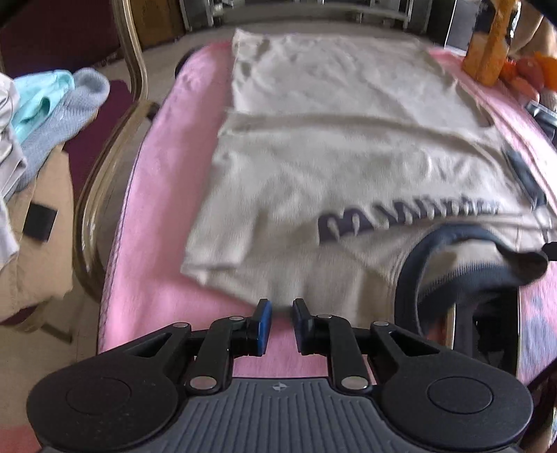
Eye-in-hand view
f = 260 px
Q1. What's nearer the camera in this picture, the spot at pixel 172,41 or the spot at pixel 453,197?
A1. the spot at pixel 453,197

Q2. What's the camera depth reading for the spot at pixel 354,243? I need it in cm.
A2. 17.5 cm

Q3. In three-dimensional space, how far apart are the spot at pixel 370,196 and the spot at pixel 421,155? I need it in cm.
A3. 8.1 cm

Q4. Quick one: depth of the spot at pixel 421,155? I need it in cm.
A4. 20.8 cm

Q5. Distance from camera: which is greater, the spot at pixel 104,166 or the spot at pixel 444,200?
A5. the spot at pixel 104,166

